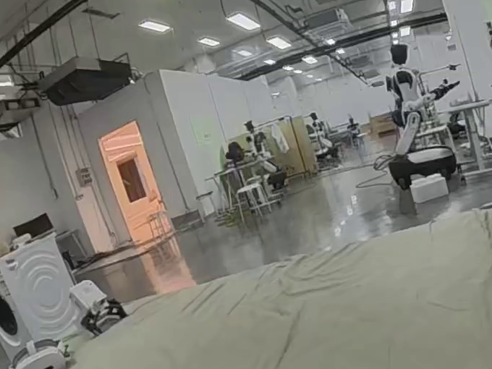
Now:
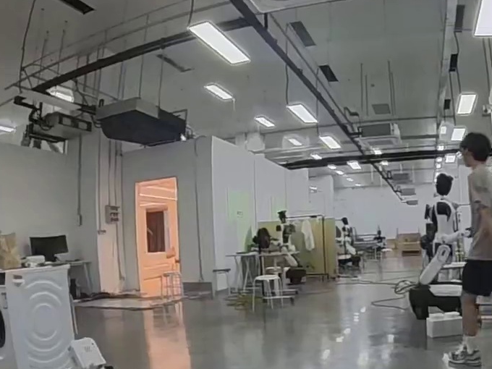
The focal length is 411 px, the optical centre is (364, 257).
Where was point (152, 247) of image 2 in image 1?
[132, 196]
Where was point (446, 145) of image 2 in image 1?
[398, 19]
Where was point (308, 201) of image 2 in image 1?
[273, 107]
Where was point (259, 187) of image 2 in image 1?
[220, 105]
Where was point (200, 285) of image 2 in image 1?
[187, 216]
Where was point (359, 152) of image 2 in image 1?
[311, 46]
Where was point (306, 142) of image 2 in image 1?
[256, 50]
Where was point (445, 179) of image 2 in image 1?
[400, 49]
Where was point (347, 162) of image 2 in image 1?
[302, 59]
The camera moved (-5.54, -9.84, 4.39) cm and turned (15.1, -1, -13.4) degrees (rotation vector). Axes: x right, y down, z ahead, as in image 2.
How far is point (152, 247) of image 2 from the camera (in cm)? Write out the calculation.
Match in image 1: (132, 196)
Lens distortion: too large to triangulate
Depth ≈ 739.2 cm
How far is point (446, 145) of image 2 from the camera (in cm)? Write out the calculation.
Match in image 1: (398, 19)
Lens distortion: too large to triangulate
Depth ≈ 762.5 cm
